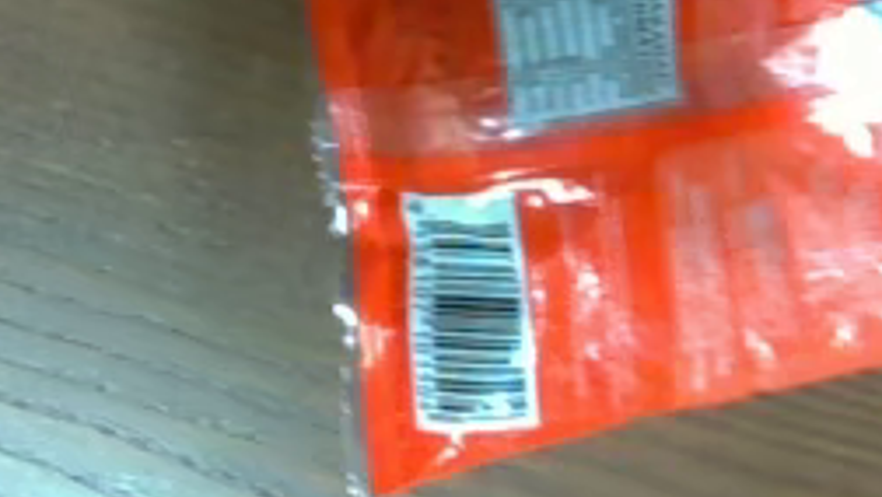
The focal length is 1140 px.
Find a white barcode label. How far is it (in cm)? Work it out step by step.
Location: (467, 243)
Endpoints: (461, 197), (478, 430)
Size in the image = sqrt((478 - 461)^2 + (430 - 197)^2) = 234 px
True size ≈ 4.1 cm
Depth = focal length * true size / size in the image = 1140 * 4.1 / 234 = 20.0 cm
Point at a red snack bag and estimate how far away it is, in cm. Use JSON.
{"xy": [740, 85], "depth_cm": 19.0}
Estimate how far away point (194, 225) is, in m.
0.213
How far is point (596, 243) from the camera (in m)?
0.192
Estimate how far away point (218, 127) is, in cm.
21.2
